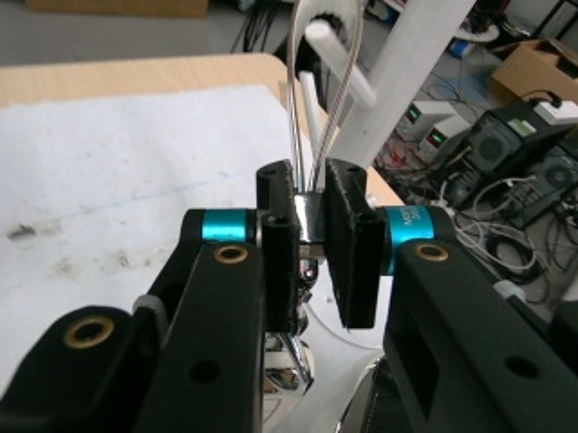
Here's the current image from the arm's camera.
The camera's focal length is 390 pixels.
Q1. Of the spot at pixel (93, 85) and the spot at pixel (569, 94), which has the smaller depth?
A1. the spot at pixel (93, 85)

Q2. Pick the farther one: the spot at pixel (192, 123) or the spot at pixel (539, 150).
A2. the spot at pixel (539, 150)

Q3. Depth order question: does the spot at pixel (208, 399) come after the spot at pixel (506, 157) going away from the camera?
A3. no

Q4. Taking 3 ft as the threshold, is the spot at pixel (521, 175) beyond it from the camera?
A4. yes

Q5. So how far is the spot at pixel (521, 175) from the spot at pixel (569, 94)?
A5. roughly 2.8 ft

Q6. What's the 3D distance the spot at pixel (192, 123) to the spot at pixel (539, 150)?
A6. roughly 4.5 ft

